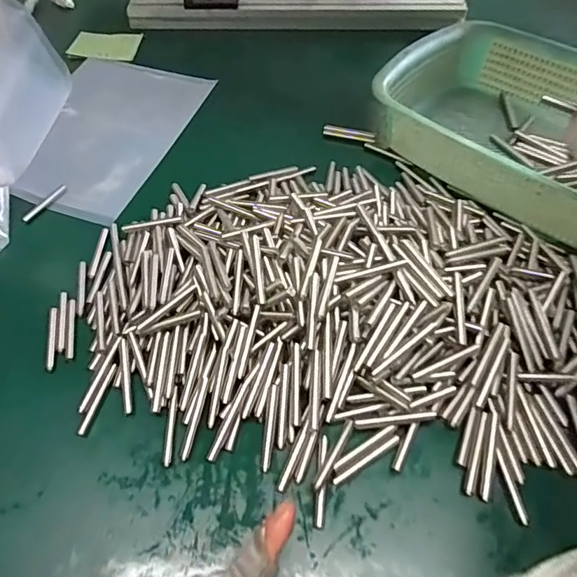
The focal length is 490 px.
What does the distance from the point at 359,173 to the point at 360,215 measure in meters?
0.092

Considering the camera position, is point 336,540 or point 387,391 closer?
point 336,540

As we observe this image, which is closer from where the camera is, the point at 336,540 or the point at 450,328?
the point at 336,540

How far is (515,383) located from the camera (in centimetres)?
39.1

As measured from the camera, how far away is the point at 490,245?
1.404 ft

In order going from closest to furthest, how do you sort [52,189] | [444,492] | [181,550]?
[181,550]
[444,492]
[52,189]

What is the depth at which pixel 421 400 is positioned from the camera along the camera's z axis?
0.379 m

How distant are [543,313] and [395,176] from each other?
200mm

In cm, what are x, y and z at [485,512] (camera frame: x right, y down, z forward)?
(12.8, 14.7, 35.4)

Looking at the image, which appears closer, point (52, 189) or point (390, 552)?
point (390, 552)

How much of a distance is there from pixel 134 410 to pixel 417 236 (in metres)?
0.274

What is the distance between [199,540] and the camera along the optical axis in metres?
0.330

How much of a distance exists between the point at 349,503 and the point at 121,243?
0.295 m

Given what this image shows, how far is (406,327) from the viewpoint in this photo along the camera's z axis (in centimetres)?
37.9

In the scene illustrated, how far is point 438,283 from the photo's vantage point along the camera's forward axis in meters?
0.398

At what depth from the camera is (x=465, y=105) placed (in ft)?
1.959

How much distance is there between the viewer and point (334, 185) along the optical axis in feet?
1.664

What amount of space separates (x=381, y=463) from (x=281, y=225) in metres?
0.206

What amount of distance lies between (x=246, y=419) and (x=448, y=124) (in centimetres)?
40.6

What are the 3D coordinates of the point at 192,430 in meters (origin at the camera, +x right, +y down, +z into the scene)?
(-0.071, 0.103, 0.362)

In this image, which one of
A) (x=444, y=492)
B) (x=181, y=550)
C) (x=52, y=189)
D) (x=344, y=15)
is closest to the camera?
(x=181, y=550)

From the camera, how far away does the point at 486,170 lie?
496 mm

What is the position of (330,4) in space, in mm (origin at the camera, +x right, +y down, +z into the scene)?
(63, -427, 712)
